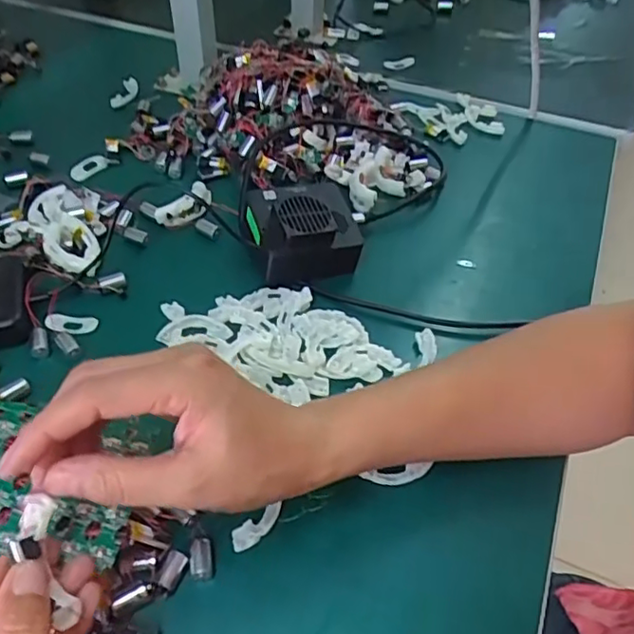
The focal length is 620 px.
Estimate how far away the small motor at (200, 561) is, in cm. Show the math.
Edges: (200, 536), (203, 581)
Real size ~ 2.4 cm
Size in pixels = sqrt((203 - 200)**2 + (581 - 536)**2) = 45 px
Depth = focal length * real size / size in pixels = 620 * 2.4 / 45 = 33.1 cm
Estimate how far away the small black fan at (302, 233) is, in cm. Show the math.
Edges: (243, 233), (361, 233)
Real size ~ 9.1 cm
Size in pixels = 361 - 243 = 118 px
Depth = focal length * real size / size in pixels = 620 * 9.1 / 118 = 47.8 cm
